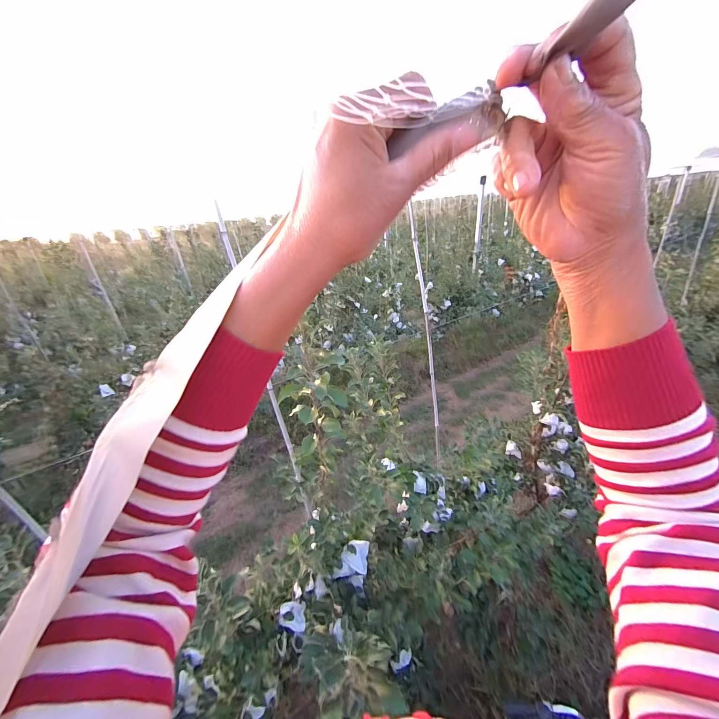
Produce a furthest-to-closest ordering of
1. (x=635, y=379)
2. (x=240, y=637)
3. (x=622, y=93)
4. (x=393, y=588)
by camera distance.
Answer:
(x=393, y=588), (x=240, y=637), (x=635, y=379), (x=622, y=93)

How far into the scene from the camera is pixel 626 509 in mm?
256

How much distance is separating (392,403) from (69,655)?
4.690 feet

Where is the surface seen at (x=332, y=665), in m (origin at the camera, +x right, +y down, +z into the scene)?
(-0.057, 0.653, 0.697)

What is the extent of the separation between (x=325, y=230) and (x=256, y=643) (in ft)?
5.241

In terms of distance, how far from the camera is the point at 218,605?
98.7 cm

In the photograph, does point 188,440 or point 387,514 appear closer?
point 188,440

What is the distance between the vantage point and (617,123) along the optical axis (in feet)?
0.560

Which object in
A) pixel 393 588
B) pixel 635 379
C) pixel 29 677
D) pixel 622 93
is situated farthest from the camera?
pixel 393 588

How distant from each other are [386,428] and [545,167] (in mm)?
1394

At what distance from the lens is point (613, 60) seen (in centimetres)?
16.7

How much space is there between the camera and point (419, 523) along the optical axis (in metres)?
1.339

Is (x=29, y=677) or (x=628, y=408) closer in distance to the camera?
(x=29, y=677)

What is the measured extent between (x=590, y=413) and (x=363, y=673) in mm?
813

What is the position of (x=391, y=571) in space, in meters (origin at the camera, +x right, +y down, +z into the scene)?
(0.140, 0.938, 1.446)

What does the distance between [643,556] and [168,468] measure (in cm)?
32.4

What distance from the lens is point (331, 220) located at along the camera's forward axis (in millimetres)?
181

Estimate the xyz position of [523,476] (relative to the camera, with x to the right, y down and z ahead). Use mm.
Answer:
(1236, 882, 2468)

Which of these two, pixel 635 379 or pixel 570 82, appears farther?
pixel 635 379

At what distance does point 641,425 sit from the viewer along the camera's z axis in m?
0.234

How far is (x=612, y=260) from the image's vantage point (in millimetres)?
212

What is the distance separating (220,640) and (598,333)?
1472 mm

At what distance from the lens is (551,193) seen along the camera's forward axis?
21.3 centimetres
